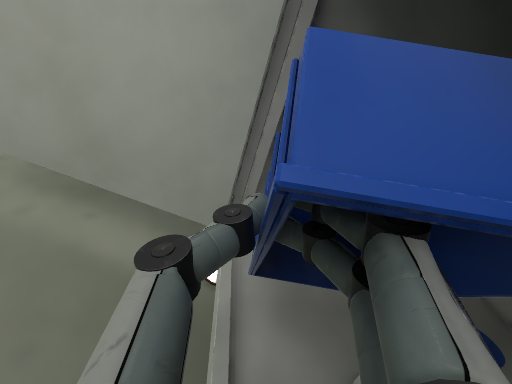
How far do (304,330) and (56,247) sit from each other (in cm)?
46.5

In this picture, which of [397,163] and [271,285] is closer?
[397,163]

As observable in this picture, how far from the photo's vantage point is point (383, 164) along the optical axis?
62mm

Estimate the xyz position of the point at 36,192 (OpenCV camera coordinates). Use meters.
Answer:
(-0.516, 0.001, 0.547)

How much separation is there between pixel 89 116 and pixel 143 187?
5.49 inches

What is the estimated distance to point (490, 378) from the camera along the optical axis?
0.114 feet

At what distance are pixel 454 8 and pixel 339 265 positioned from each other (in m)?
0.430

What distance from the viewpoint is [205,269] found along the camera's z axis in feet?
0.287

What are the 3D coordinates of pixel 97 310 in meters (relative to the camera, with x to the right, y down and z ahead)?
(-0.247, 0.185, 0.363)

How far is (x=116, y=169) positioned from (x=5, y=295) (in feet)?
0.785

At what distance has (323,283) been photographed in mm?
254

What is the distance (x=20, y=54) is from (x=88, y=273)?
1.196 ft

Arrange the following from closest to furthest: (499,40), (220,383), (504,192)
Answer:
(504,192) → (220,383) → (499,40)

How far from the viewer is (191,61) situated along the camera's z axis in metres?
0.317

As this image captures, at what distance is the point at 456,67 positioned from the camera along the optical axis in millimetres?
80

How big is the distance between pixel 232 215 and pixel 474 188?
0.080m

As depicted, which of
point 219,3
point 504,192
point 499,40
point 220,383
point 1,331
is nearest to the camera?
point 504,192

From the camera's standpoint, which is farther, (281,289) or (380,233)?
(281,289)

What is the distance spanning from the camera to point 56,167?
1.422 feet

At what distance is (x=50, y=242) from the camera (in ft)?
1.452

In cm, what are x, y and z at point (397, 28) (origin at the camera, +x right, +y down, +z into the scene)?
(19.7, -22.7, 32.3)

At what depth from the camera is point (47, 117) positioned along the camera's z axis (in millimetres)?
393
